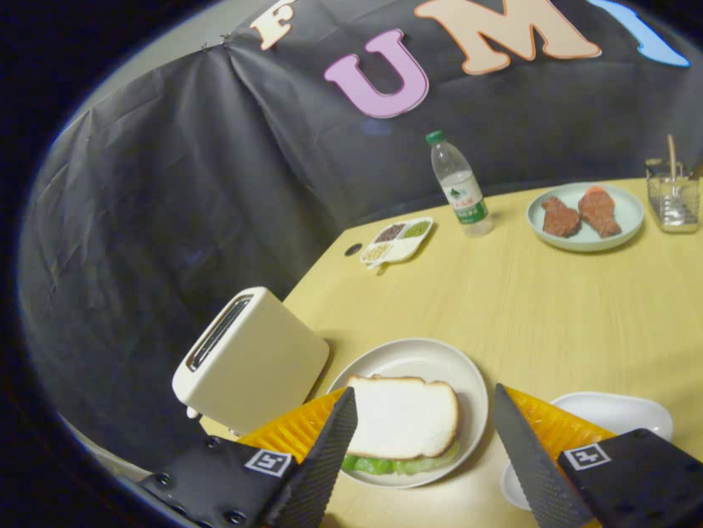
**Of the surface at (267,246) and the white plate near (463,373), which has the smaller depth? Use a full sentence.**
When the surface at (267,246) and the white plate near (463,373) are compared by distance to the camera, the closer is the white plate near (463,373).

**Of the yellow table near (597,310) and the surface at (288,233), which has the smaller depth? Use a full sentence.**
When the yellow table near (597,310) and the surface at (288,233) are compared by distance to the camera, the closer is the yellow table near (597,310).

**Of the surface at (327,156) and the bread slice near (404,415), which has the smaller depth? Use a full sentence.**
When the surface at (327,156) and the bread slice near (404,415) are compared by distance to the camera, the closer is the bread slice near (404,415).

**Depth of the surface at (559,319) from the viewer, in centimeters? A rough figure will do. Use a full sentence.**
The surface at (559,319) lies at roughly 24 centimeters from the camera.

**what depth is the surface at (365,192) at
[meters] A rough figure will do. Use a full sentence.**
The surface at (365,192) lies at roughly 0.89 meters from the camera.

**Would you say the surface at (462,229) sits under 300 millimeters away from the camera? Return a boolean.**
false

